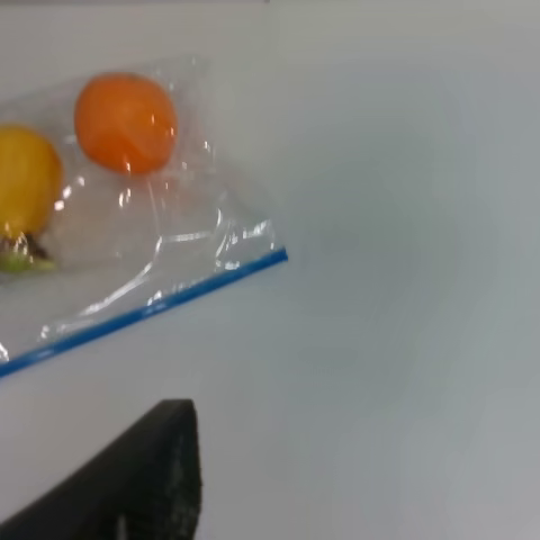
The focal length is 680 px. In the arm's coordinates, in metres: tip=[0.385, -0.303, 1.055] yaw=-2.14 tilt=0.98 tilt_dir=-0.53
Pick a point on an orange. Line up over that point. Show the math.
Orange: pixel (126, 120)
Going straight down, the gripper lands: below the image
Offset right in the image ~ -0.176 m
Offset up in the image ~ 0.327 m
Image right, in the arm's axes = (cos(yaw), sin(yaw)) = (cos(-2.14), sin(-2.14)) = (-0.539, -0.842)
Image up, in the arm's axes = (-sin(yaw), cos(yaw)) = (0.842, -0.539)
Move = offset right * image right + offset up * image up = -0.176 * (-0.539, -0.842) + 0.327 * (0.842, -0.539) = (0.370, -0.028) m
Goal = tip + move = (0.385, -0.303) + (0.370, -0.028) = (0.755, -0.331) m
Length of the move = sqrt(0.370**2 + (-0.028)**2) = 0.371 m
Lined up to begin with (within 0.02 m)? 0.371 >= 0.02, so no
